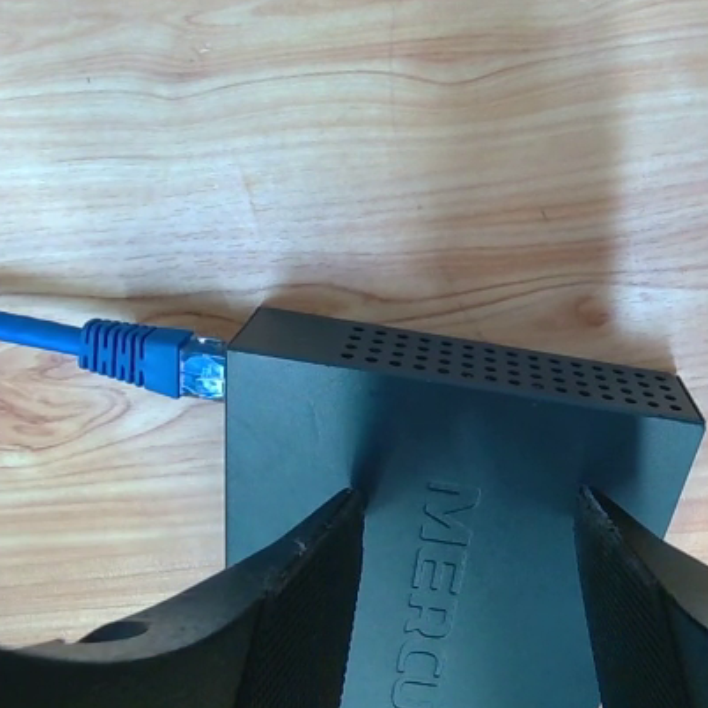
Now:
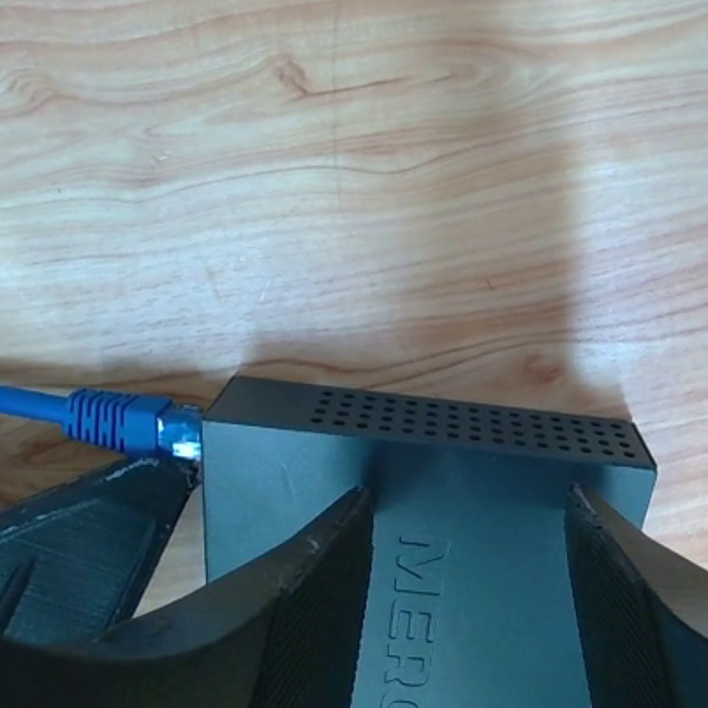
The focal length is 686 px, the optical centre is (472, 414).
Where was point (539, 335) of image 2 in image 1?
[593, 275]
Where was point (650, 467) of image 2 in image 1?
[698, 422]
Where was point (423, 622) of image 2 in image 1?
[447, 573]
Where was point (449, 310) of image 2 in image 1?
[500, 241]
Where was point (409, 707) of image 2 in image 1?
[428, 658]
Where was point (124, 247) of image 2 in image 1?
[156, 148]
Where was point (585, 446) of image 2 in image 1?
[629, 397]
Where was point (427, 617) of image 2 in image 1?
[451, 568]
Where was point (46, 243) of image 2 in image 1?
[72, 139]
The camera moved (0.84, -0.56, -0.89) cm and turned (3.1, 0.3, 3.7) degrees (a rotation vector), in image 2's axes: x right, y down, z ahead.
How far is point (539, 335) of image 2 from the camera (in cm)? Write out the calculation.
Same point in image 1: (593, 275)
Lens distortion: small
With the camera's turn undone = (593, 275) rotated by (-3.1, -0.3, -3.7) degrees = (580, 306)
Disparity in x = 580 - 539 = 41 px
Pixels from centre = 580 - 472 = 108 px
Depth = (focal length · move right - pixels from centre · move ahead) / disparity = (686 · 0.84 - 108 · (-0.89)) / 41 = (576.24 - (-96.12)) / 41 = 672.36 / 41 = 16.4 cm
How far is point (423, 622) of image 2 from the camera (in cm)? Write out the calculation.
Same point in image 1: (447, 573)
Lens distortion: small
With the camera's turn undone = (447, 573) rotated by (-3.1, -0.3, -3.7) degrees = (455, 614)
Disparity in x = 455 - 423 = 32 px
Pixels from centre = 455 - 472 = -17 px
Depth = (focal length · move right - pixels from centre · move ahead) / disparity = (686 · 0.84 - (-17) · (-0.89)) / 32 = (576.24 - 15.13) / 32 = 561.11 / 32 = 17.5 cm
